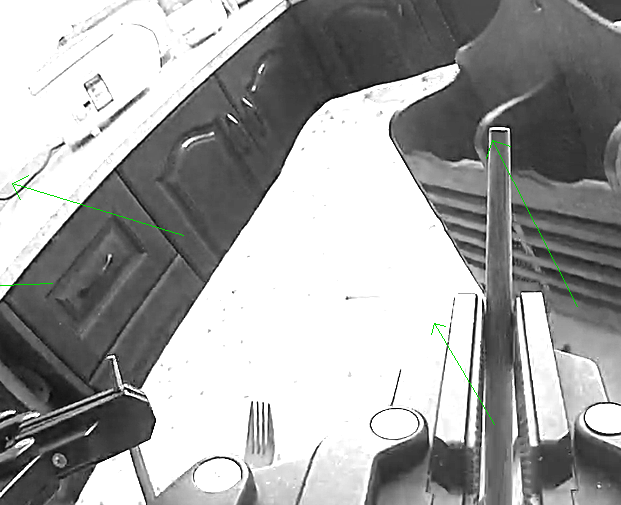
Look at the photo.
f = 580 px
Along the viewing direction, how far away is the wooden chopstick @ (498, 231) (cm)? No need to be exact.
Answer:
about 13 centimetres
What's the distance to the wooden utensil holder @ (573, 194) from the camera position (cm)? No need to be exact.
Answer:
about 23 centimetres
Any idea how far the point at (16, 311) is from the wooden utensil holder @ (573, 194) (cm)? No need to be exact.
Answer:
about 99 centimetres
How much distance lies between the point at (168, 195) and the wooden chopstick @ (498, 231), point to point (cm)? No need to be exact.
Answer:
about 116 centimetres
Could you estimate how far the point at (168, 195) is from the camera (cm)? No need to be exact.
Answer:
about 123 centimetres
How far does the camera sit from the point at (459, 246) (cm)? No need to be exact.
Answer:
about 35 centimetres
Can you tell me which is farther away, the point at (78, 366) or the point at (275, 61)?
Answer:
the point at (275, 61)
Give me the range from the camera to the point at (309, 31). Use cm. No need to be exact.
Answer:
about 153 centimetres
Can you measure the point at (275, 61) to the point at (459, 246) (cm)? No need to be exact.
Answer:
about 124 centimetres
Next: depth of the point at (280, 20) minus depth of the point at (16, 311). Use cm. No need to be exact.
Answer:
about 52 centimetres
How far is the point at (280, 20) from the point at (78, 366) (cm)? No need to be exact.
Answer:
about 101 centimetres
